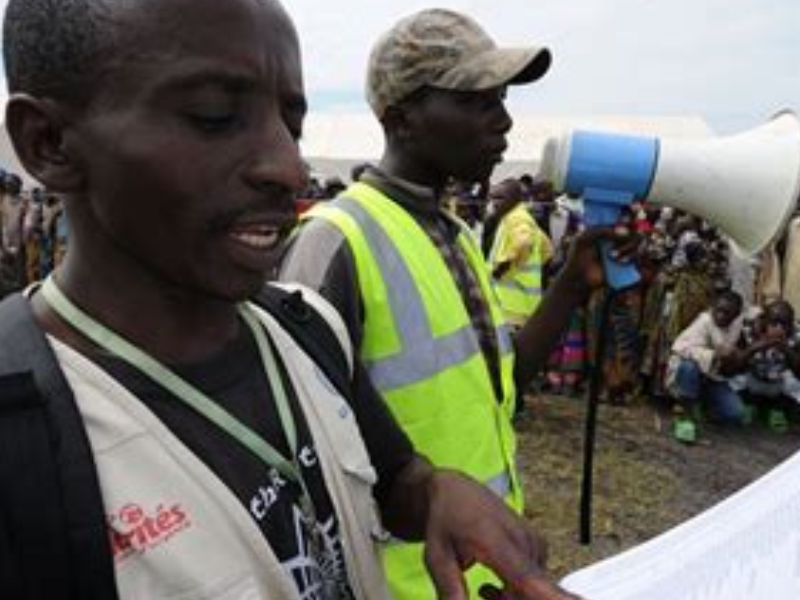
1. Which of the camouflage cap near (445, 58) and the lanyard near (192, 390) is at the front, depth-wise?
The lanyard
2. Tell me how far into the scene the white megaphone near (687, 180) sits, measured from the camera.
Approx. 125.7 cm
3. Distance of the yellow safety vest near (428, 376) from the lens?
Approx. 103.4 cm
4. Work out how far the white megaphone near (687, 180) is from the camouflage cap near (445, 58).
Approx. 42.9 cm
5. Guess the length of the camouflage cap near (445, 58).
Approx. 23.6 cm
